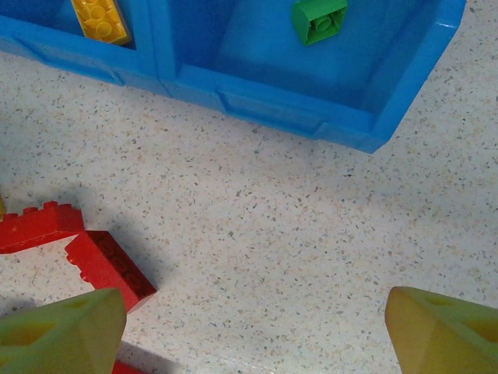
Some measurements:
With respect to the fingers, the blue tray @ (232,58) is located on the left.
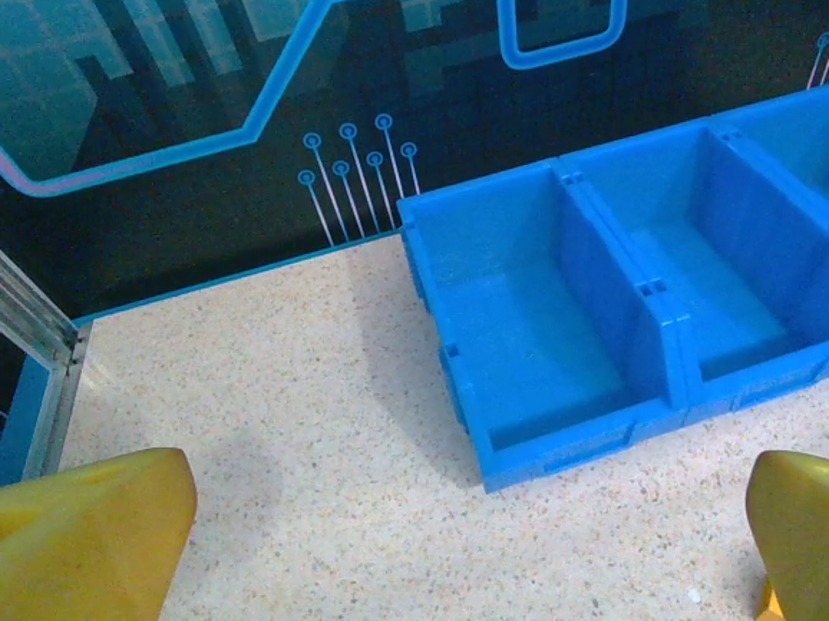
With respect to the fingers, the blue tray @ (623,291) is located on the right.
